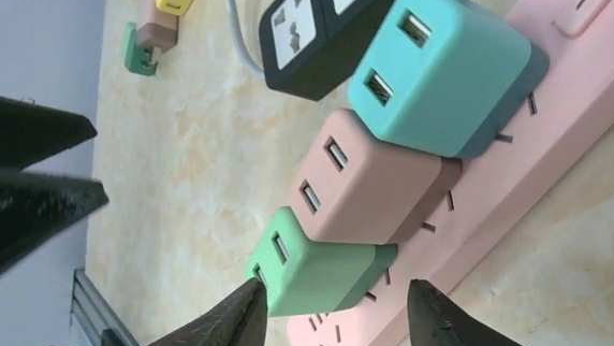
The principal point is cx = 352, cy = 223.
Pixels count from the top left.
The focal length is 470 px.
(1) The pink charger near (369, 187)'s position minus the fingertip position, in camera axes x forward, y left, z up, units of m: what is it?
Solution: (-0.005, -0.009, 0.032)
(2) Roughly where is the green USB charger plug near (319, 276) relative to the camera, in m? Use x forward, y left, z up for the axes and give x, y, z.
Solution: (0.167, 0.012, -0.019)
